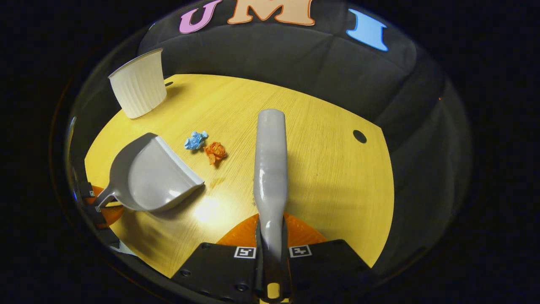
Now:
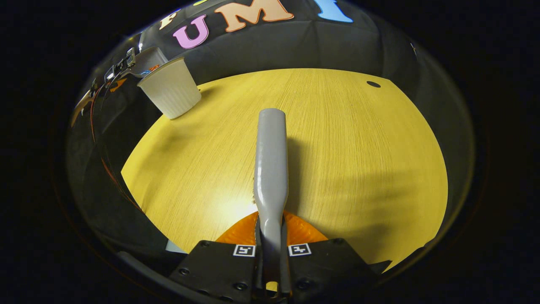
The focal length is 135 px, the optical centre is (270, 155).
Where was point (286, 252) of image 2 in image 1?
on the gripper
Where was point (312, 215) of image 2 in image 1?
hidden
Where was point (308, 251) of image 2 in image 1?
on the gripper
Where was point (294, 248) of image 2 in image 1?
on the gripper
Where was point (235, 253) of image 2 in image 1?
on the gripper
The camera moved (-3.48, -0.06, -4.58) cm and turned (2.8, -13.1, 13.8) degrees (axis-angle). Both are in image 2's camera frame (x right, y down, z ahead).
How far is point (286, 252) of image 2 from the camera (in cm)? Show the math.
In image 1: it moves with the camera, so can't triangulate
Estimated depth ≈ 6.1 cm
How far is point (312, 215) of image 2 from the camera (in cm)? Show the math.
In image 1: hidden, so can't triangulate
Estimated depth ≈ 12.6 cm
